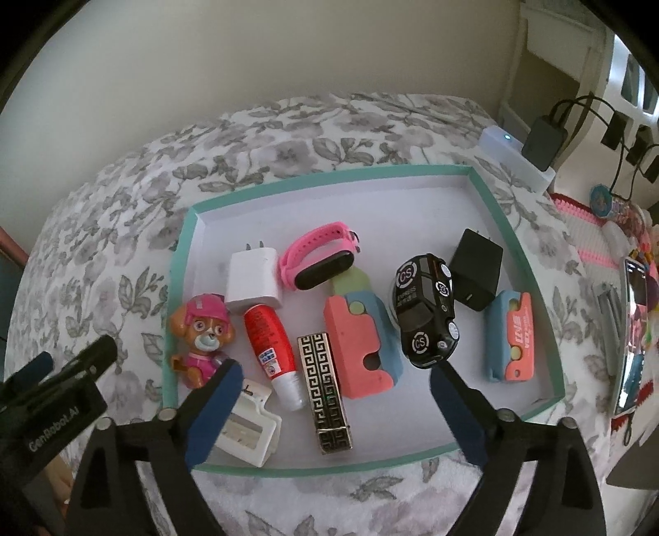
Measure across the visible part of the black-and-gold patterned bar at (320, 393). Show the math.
Actual size ≈ 2.0 cm
Endpoints: (308, 396), (339, 390)
Apparent size = √((339 - 308)² + (396 - 390)²) = 32 px
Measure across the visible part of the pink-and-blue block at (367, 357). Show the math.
Actual size ≈ 6.9 cm
Endpoints: (353, 292), (376, 394)
Apparent size = √((376 - 353)² + (394 - 292)²) = 105 px
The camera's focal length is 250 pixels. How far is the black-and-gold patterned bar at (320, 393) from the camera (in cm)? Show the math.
Distance from the camera = focal length × actual size / apparent size = 250 × 2.0 / 32 = 15.6 cm
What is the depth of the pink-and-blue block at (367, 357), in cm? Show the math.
Distance from the camera = focal length × actual size / apparent size = 250 × 6.9 / 105 = 16.4 cm
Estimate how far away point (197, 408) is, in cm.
6.8
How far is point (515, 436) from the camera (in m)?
0.053
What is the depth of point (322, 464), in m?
0.146
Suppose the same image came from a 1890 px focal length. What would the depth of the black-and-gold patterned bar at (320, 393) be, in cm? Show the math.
Distance from the camera = focal length × actual size / apparent size = 1890 × 2.0 / 32 = 118.1 cm
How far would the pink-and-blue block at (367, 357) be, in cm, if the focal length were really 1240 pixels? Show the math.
Distance from the camera = focal length × actual size / apparent size = 1240 × 6.9 / 105 = 81.5 cm
